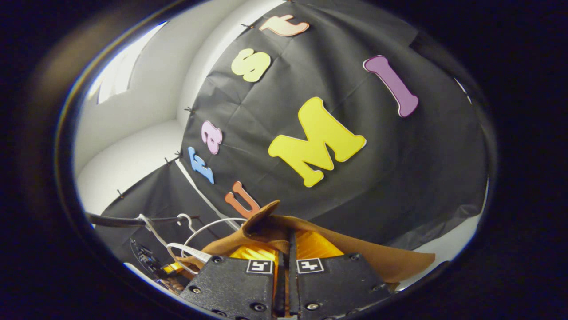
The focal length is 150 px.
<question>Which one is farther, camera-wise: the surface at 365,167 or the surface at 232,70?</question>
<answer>surface at 232,70</answer>
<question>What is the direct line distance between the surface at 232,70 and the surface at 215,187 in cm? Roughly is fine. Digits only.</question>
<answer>93</answer>
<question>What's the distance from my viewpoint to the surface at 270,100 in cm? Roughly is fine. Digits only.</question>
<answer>59</answer>
